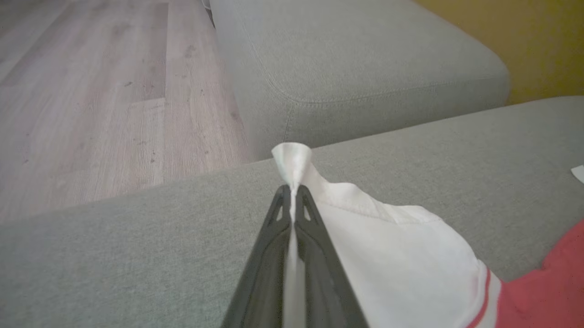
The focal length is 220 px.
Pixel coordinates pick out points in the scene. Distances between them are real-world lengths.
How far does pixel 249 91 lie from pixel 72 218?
1.132 ft

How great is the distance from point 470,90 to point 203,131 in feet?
2.396

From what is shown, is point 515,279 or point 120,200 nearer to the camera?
point 515,279

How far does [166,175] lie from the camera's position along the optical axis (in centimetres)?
63.9

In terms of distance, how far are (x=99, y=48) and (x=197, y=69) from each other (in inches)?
23.21

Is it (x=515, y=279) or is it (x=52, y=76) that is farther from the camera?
(x=52, y=76)

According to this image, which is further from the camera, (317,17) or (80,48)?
(80,48)

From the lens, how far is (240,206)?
18.7 centimetres

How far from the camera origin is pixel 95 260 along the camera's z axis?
154 millimetres

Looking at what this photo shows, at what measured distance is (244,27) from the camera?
49.6 cm

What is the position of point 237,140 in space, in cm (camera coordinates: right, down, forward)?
(-18.4, -11.1, 73.9)

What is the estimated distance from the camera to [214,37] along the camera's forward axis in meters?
1.191

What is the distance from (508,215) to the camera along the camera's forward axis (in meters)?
0.179

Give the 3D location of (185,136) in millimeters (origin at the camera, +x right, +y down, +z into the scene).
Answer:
(-354, -124, 737)

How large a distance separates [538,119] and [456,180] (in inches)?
8.68

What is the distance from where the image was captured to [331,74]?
36.1 centimetres

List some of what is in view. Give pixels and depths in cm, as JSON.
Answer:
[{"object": "wood floor", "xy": [91, 91], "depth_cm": 86.2}]

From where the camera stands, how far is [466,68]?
0.413m
